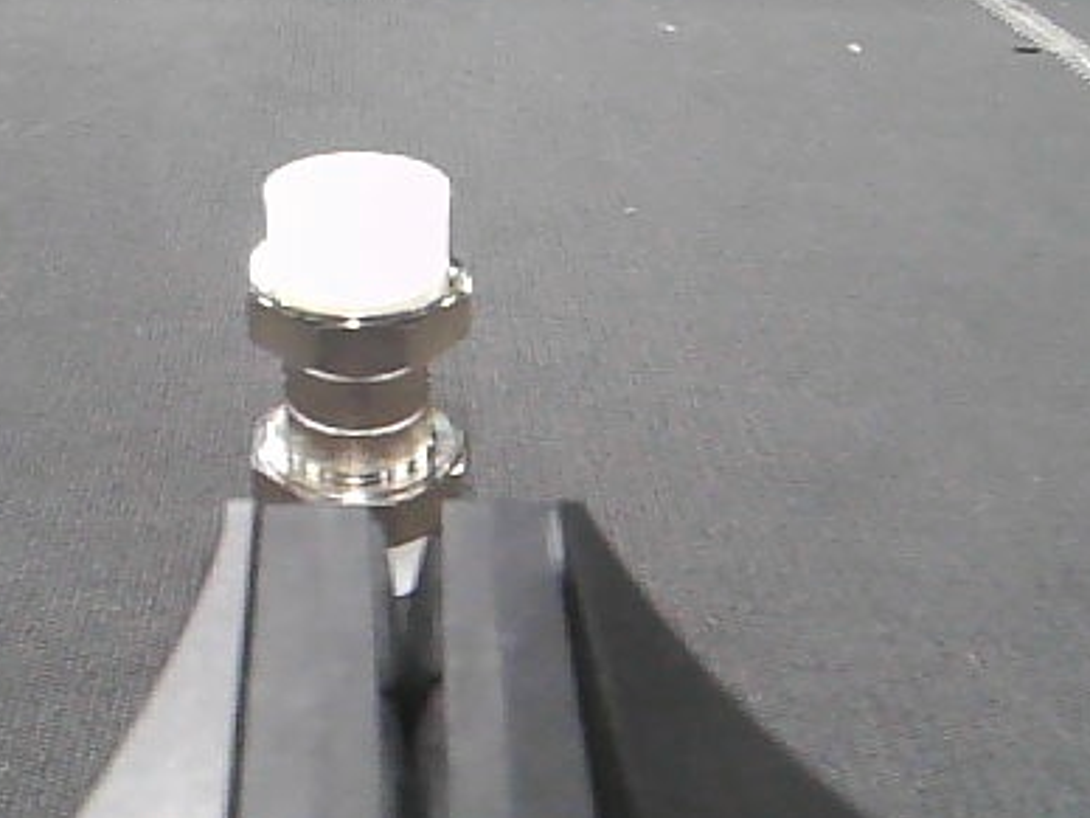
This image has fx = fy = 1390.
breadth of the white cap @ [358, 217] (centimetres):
3.8
